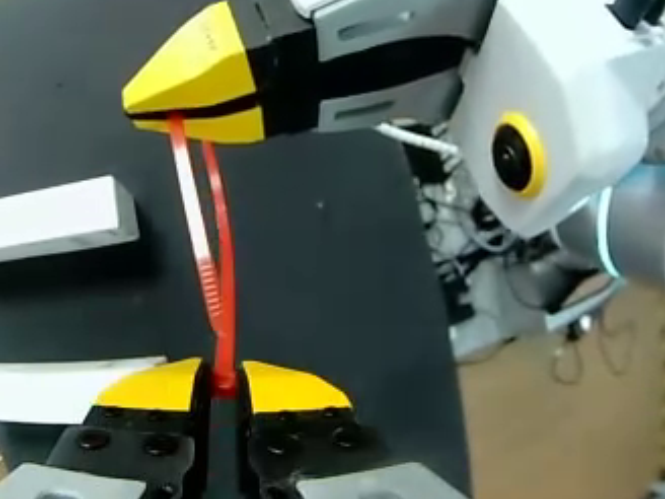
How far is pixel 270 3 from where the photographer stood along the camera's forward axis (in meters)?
0.114

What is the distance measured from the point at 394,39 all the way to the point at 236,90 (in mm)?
55

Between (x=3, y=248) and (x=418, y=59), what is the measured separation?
1.659 feet

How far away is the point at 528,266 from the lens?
1206 millimetres

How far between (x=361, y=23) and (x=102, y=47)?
2.044 feet

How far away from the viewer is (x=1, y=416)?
372 millimetres

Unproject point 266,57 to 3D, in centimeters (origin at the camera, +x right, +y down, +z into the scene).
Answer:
(-1.8, -5.7, 11.8)

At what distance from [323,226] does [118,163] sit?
11.98 inches

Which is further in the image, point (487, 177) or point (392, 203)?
point (392, 203)

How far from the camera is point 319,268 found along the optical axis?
0.589 metres

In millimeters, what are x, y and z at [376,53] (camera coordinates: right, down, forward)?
(17, -63, 132)

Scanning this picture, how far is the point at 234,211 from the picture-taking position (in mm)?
572

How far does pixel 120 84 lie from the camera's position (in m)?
0.554

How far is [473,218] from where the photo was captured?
4.467 feet

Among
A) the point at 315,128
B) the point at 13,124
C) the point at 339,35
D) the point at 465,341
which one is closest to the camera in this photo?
the point at 339,35

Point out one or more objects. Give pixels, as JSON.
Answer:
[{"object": "thin red tape", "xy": [215, 266]}]

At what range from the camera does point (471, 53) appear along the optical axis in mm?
140

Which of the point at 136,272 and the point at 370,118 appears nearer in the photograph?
the point at 370,118
